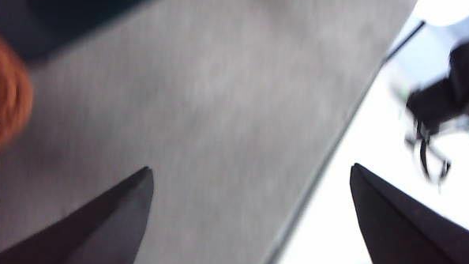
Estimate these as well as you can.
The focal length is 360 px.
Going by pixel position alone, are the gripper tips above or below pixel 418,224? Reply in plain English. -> In the picture, the gripper tips are above pixel 418,224.
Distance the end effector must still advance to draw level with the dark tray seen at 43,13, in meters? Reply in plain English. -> The dark tray seen at 43,13 lies ahead of the gripper tips, along the gripper axis, by 0.219 m.
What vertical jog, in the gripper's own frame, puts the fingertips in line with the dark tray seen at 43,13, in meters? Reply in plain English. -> The TCP, moving up or down in gripper coordinates to center on the dark tray seen at 43,13, needs to go 0.021 m up.
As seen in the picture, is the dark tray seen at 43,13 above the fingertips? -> Yes.
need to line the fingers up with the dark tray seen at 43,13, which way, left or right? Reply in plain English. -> Compared with the jaws, the dark tray seen at 43,13 is off to the left.
